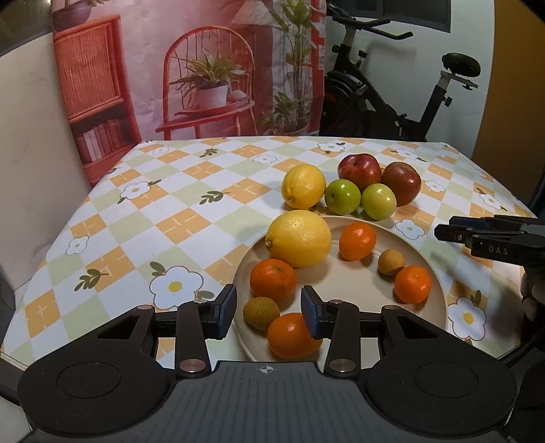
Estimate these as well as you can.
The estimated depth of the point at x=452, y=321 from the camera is 19.2 centimeters.
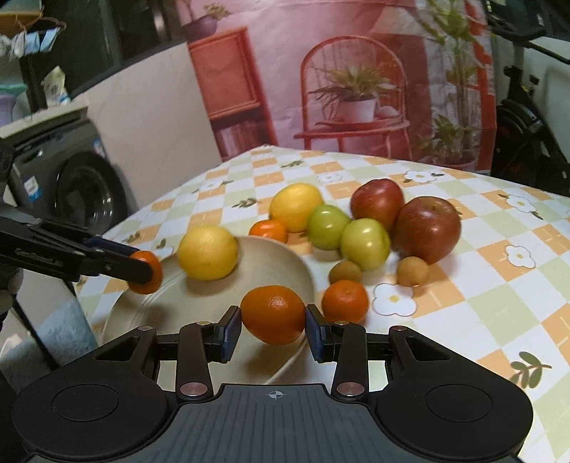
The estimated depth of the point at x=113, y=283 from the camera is 31.3 centimeters.
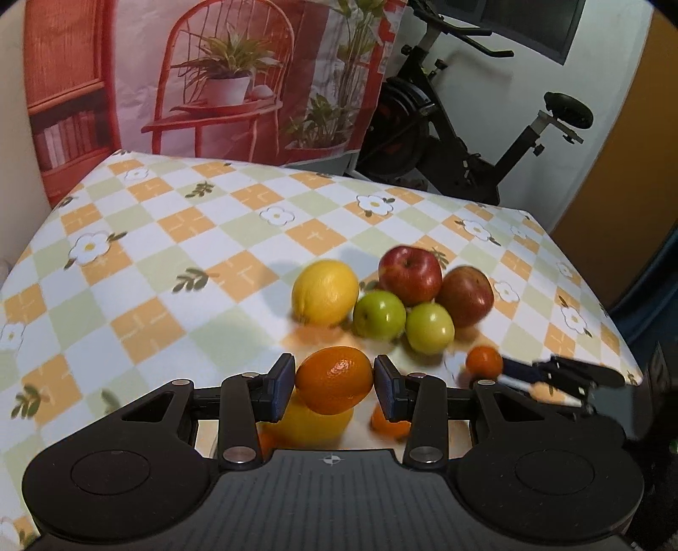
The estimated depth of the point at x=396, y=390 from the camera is 10.6 centimeters.
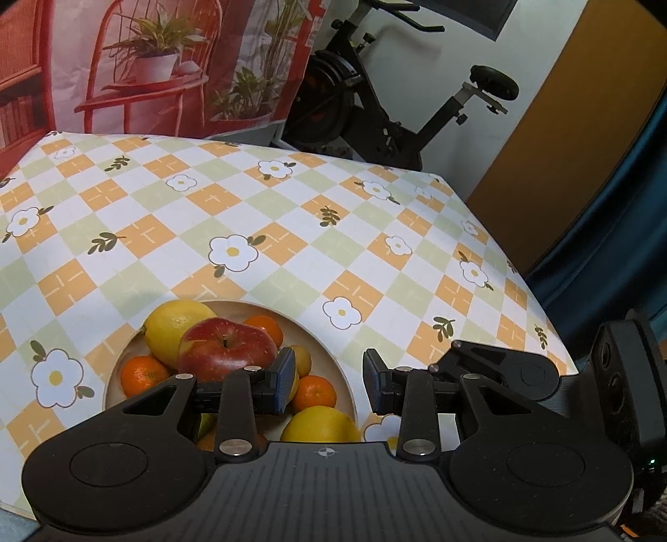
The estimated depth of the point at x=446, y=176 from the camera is 141.9 centimeters.
